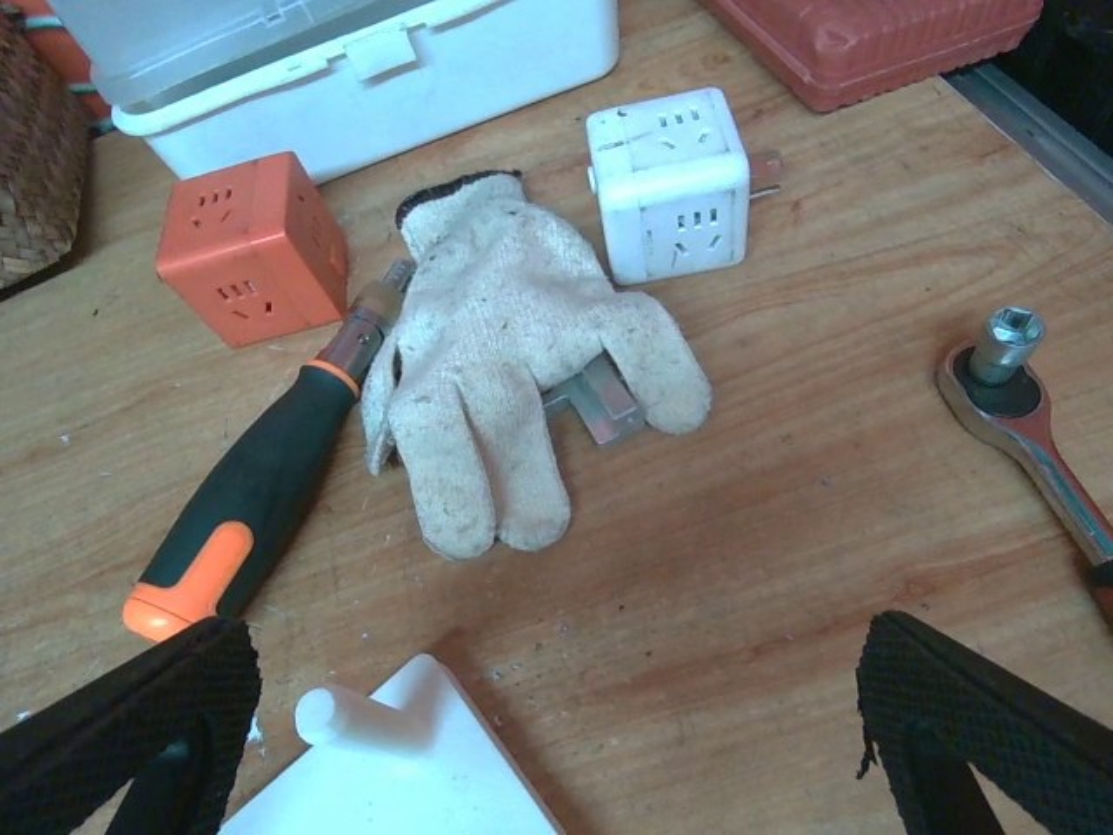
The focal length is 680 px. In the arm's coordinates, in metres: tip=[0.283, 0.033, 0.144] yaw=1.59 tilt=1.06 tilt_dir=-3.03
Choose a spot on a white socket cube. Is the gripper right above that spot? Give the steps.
White socket cube: at (670, 166)
Spot straight below the gripper: (638, 757)
Gap right in the image ~ 0.031 m
Gap up in the image ~ 0.191 m
Image right, in the arm's axes = (cos(yaw), sin(yaw)) = (cos(1.59), sin(1.59)) = (-0.019, 1.000)
Image up, in the arm's axes = (-sin(yaw), cos(yaw)) = (-1.000, -0.019)
Move = gap right * image right + gap up * image up = 0.031 * (-0.019, 1.000) + 0.191 * (-1.000, -0.019) = (-0.192, 0.027) m
New position = tip + move = (0.283, 0.033) + (-0.192, 0.027) = (0.091, 0.060) m
Length of the move = sqrt((-0.192)**2 + 0.027**2) = 0.194 m
Lined up (within 0.02 m)? 0.194 >= 0.02, so no
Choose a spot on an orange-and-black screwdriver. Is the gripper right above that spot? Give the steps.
Orange-and-black screwdriver: at (233, 531)
Spot straight below the gripper: (638, 757)
Gap right in the image ~ -0.133 m
Gap up in the image ~ 0.069 m
Image right, in the arm's axes = (cos(yaw), sin(yaw)) = (cos(1.59), sin(1.59)) = (-0.019, 1.000)
Image up, in the arm's axes = (-sin(yaw), cos(yaw)) = (-1.000, -0.019)
Move = gap right * image right + gap up * image up = -0.133 * (-0.019, 1.000) + 0.069 * (-1.000, -0.019) = (-0.066, -0.134) m
New position = tip + move = (0.283, 0.033) + (-0.066, -0.134) = (0.217, -0.101) m
Length of the move = sqrt((-0.066)**2 + (-0.134)**2) = 0.149 m
Lined up (within 0.02 m)? 0.149 >= 0.02, so no
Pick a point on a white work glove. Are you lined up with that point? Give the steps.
White work glove: at (512, 305)
Spot straight below the gripper: (638, 757)
Gap right in the image ~ -0.032 m
Gap up in the image ~ 0.145 m
Image right, in the arm's axes = (cos(yaw), sin(yaw)) = (cos(1.59), sin(1.59)) = (-0.019, 1.000)
Image up, in the arm's axes = (-sin(yaw), cos(yaw)) = (-1.000, -0.019)
Move = gap right * image right + gap up * image up = -0.032 * (-0.019, 1.000) + 0.145 * (-1.000, -0.019) = (-0.144, -0.035) m
New position = tip + move = (0.283, 0.033) + (-0.144, -0.035) = (0.139, -0.002) m
Length of the move = sqrt((-0.144)**2 + (-0.035)**2) = 0.148 m
Lined up (within 0.02 m)? 0.148 >= 0.02, so no
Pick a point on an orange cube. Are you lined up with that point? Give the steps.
Orange cube: at (253, 244)
Spot straight below the gripper: (638, 757)
Gap right in the image ~ -0.140 m
Gap up in the image ~ 0.185 m
Image right, in the arm's axes = (cos(yaw), sin(yaw)) = (cos(1.59), sin(1.59)) = (-0.019, 1.000)
Image up, in the arm's axes = (-sin(yaw), cos(yaw)) = (-1.000, -0.019)
Move = gap right * image right + gap up * image up = -0.140 * (-0.019, 1.000) + 0.185 * (-1.000, -0.019) = (-0.182, -0.144) m
New position = tip + move = (0.283, 0.033) + (-0.182, -0.144) = (0.101, -0.111) m
Length of the move = sqrt((-0.182)**2 + (-0.144)**2) = 0.232 m
Lined up (within 0.02 m)? 0.232 >= 0.02, so no
